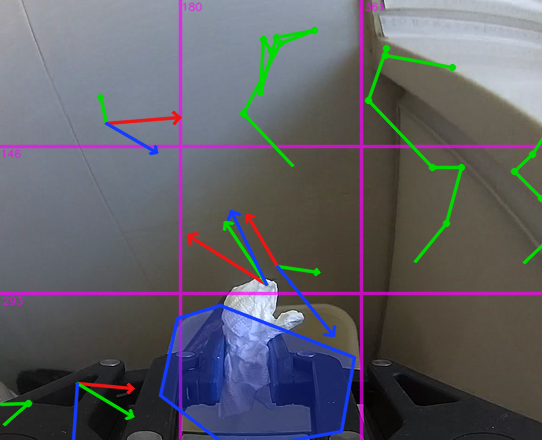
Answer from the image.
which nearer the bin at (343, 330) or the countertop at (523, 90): The countertop.
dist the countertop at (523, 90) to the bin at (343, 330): 29.0 cm.
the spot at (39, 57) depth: 26.3 cm.
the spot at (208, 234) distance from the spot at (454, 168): 28.0 cm.
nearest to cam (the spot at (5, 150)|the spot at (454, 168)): The spot at (454, 168).
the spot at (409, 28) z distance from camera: 26.6 cm.
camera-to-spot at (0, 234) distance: 37.9 cm.
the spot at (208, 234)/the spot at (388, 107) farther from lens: The spot at (208, 234).
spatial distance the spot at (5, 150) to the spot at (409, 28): 44.7 cm.
